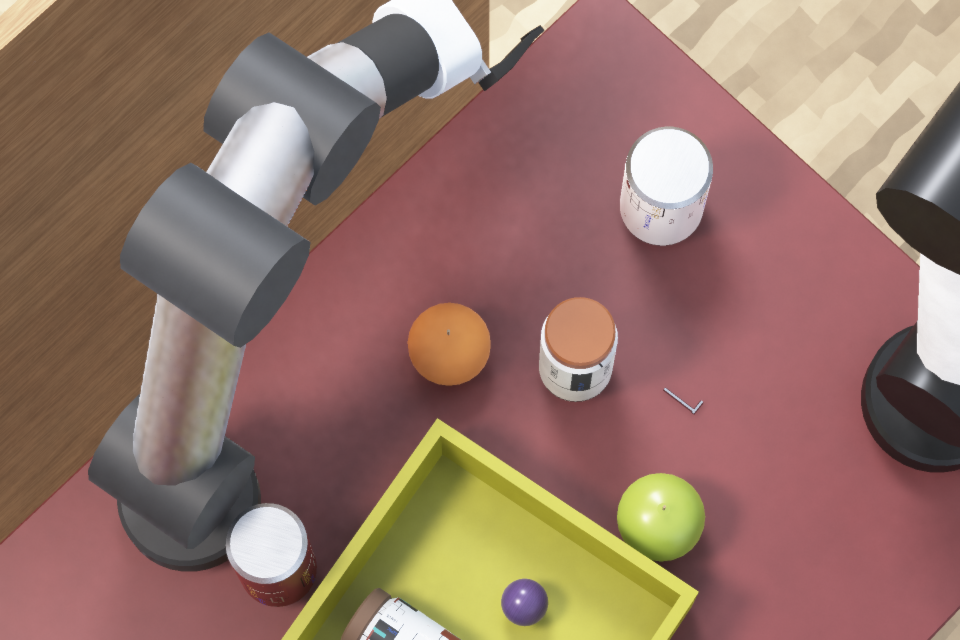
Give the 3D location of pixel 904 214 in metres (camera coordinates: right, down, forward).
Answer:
(0.290, -0.072, 1.707)

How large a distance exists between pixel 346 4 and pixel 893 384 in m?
0.636

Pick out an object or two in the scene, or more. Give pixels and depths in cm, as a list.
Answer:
- jar (577, 349): 206.0 cm
- can (271, 554): 201.2 cm

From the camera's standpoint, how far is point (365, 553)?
209.7 cm

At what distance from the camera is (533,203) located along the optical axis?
2221 millimetres

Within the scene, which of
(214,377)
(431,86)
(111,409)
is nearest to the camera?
(214,377)

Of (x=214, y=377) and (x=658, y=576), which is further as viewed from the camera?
(x=658, y=576)

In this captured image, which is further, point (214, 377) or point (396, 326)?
point (396, 326)

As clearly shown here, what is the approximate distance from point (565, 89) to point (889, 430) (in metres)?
0.424

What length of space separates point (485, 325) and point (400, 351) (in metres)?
0.086

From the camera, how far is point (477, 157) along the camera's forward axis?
2.233 meters

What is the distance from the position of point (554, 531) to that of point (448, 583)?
0.101m

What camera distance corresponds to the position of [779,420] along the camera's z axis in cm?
216.6

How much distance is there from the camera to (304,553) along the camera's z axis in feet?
6.612

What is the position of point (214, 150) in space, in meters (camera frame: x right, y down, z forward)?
(-0.246, -0.157, 2.320)

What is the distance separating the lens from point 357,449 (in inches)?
85.06

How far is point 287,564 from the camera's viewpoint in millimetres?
2010

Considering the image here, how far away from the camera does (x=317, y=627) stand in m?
2.099
